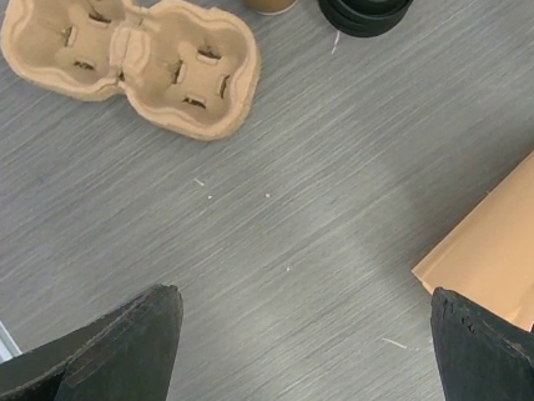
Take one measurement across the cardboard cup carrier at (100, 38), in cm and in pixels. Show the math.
True size ≈ 21.6 cm
Endpoints: (8, 8), (254, 90)
Size in pixels = √((254 - 8)² + (90 - 8)²) = 259 px
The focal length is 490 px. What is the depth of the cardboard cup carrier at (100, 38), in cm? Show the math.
Depth = focal length × true size / size in pixels = 490 × 21.6 / 259 = 40.9 cm
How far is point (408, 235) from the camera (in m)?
0.469
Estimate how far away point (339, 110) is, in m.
0.465
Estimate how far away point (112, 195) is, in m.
0.472
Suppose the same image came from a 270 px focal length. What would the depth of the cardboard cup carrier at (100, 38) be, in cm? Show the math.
Depth = focal length × true size / size in pixels = 270 × 21.6 / 259 = 22.5 cm
